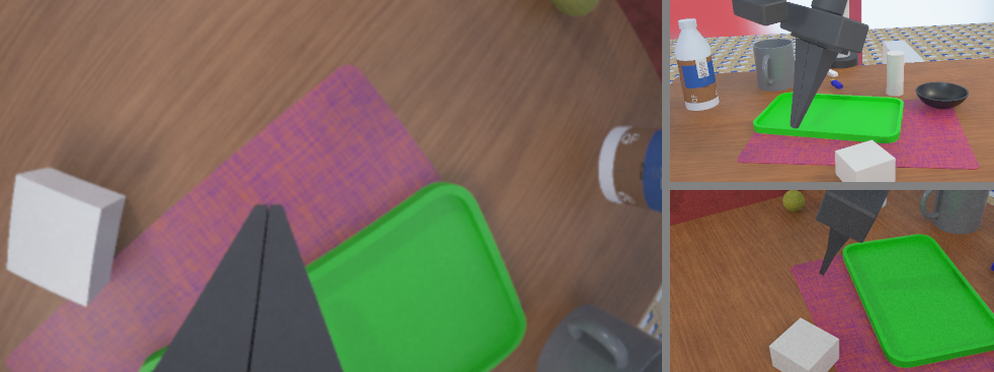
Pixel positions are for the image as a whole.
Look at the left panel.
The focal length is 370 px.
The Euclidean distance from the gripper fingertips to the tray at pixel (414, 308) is 5 in.
